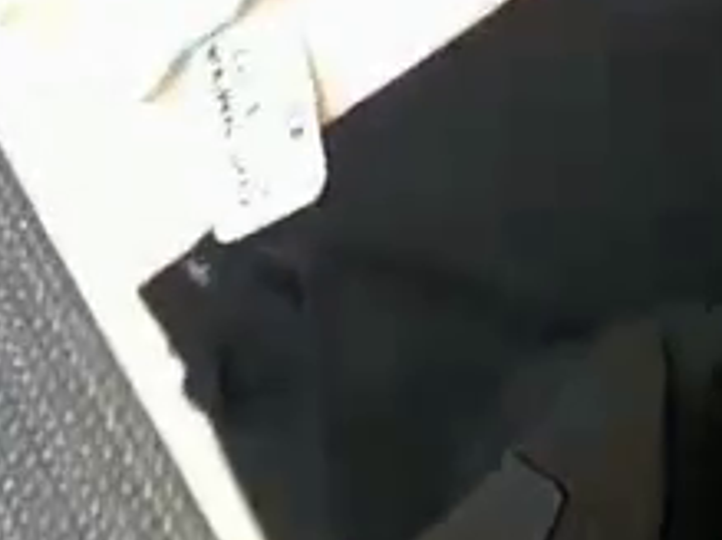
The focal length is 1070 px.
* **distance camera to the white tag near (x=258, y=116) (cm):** 25
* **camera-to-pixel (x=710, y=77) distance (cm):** 18
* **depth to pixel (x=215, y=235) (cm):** 27
